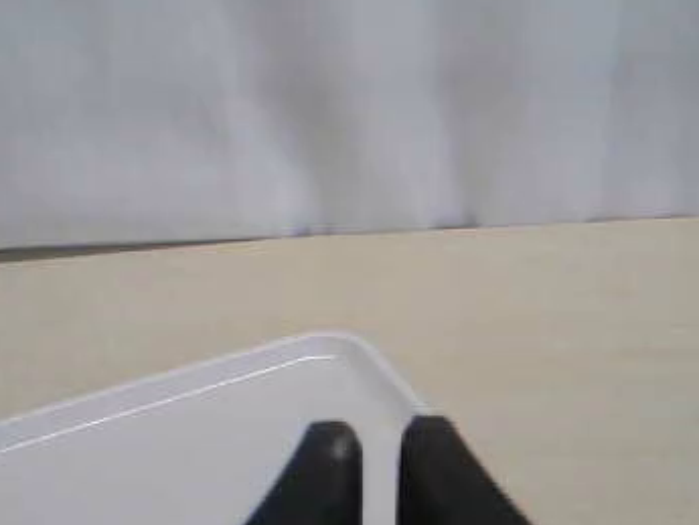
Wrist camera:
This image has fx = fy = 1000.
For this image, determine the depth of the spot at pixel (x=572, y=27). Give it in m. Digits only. 0.570
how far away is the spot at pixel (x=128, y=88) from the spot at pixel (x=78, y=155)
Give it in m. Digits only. 0.059
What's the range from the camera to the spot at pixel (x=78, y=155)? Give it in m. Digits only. 0.630
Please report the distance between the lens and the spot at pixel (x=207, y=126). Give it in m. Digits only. 0.616
